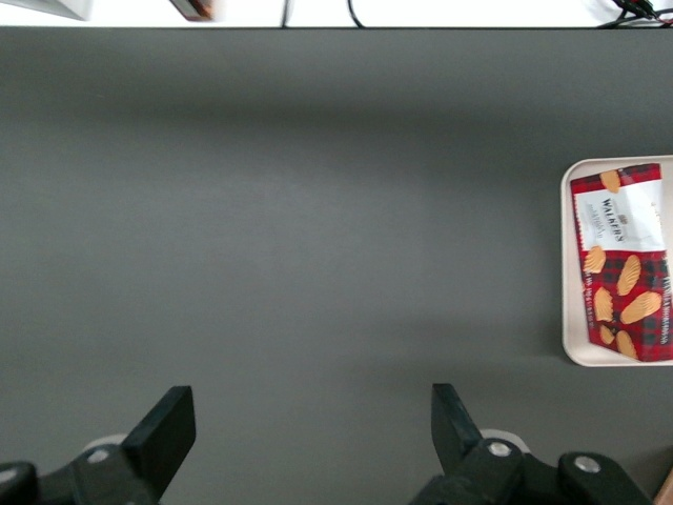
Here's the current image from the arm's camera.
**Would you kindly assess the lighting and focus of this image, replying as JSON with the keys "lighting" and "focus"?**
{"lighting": "soft and uneven, with a dim grey surface and a very bright strip at the top", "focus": "fairly clear, slightly soft"}

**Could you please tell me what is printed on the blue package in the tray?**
The package is red tartan, not blue; it says Walkers.

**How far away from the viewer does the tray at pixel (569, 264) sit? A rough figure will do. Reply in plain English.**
It's 53 cm away.

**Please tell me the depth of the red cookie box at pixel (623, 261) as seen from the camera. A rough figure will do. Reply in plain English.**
It's about 46 cm away.

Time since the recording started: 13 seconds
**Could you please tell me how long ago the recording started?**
13 seconds

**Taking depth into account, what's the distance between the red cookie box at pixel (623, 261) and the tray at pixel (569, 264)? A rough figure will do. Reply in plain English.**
approx 7 cm

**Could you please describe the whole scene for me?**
The view looks down on a plain grey surface, with two black gripper fingers reaching in from the bottom edge. On the right, a pale tray holds a red tartan Walkers package with pictures of biscuits on it. Along the top edge, a bright white area shows some dark cables and partly visible objects.

